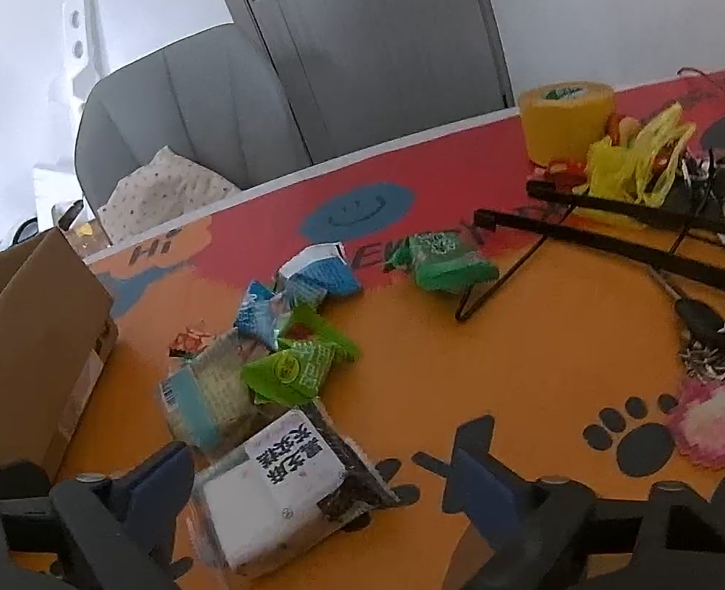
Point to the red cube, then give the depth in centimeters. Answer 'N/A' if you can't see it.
N/A
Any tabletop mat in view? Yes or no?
yes
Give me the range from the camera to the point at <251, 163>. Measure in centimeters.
103.4 cm, roughly.
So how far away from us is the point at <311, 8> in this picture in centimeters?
Roughly 169.4 cm.
